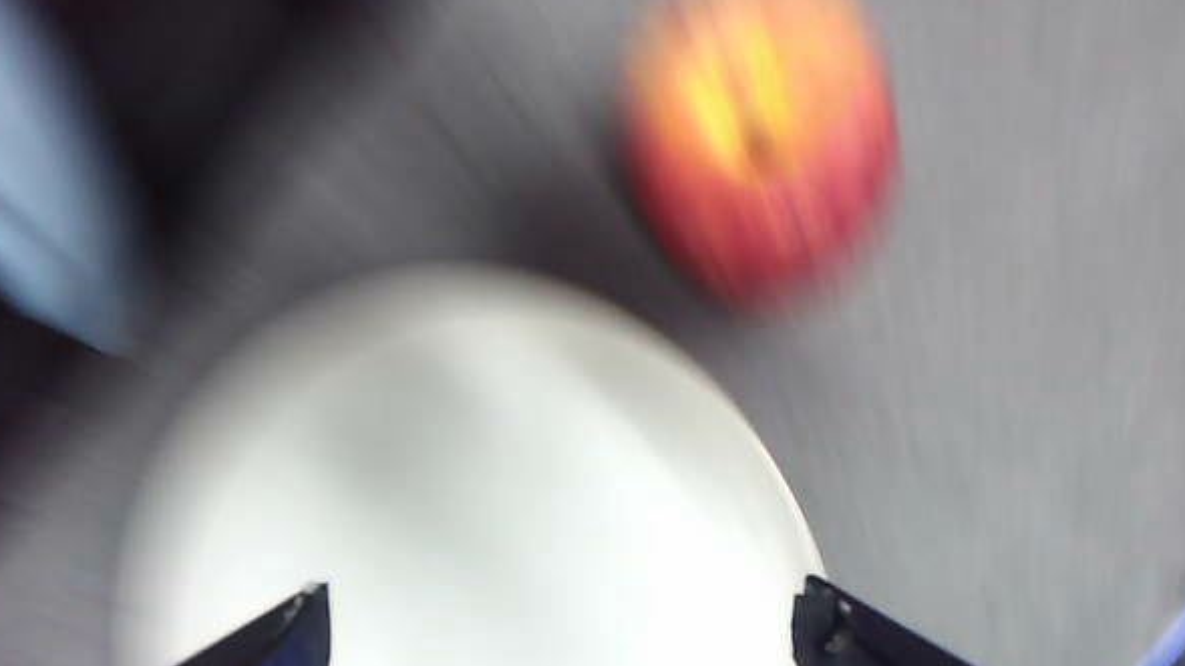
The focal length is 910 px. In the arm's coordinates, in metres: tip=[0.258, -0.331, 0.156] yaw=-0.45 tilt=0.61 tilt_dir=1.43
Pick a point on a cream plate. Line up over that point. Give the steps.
Cream plate: at (473, 586)
Spot straight below the gripper: (672, 620)
Gap right in the image ≈ -0.062 m
Gap up in the image ≈ 0.011 m
Image right, in the arm's axes = (cos(yaw), sin(yaw)) = (cos(-0.45), sin(-0.45)) = (0.900, -0.435)
Image up, in the arm's axes = (-sin(yaw), cos(yaw)) = (0.435, 0.900)
Move = gap right × image right + gap up × image up = -0.062 × (0.900, -0.435) + 0.011 × (0.435, 0.900) = (-0.051, 0.037) m
Target = tip + move = (0.258, -0.331) + (-0.051, 0.037) = (0.207, -0.294) m
Distance to move = √((-0.051)² + 0.037²) = 0.063 m
Lined up before moving (within 0.02 m)? 0.063 ≥ 0.02, so no
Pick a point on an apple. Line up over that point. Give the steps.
Apple: at (763, 121)
Spot straight below the gripper: (672, 620)
Gap right in the image ≈ 0.034 m
Gap up in the image ≈ 0.124 m
Image right, in the arm's axes = (cos(yaw), sin(yaw)) = (cos(-0.45), sin(-0.45)) = (0.900, -0.435)
Image up, in the arm's axes = (-sin(yaw), cos(yaw)) = (0.435, 0.900)
Move = gap right × image right + gap up × image up = 0.034 × (0.900, -0.435) + 0.124 × (0.435, 0.900) = (0.085, 0.097) m
Target = tip + move = (0.258, -0.331) + (0.085, 0.097) = (0.343, -0.234) m
Distance to move = √(0.085² + 0.097²) = 0.129 m
Lined up before moving (within 0.02 m)? 0.129 ≥ 0.02, so no
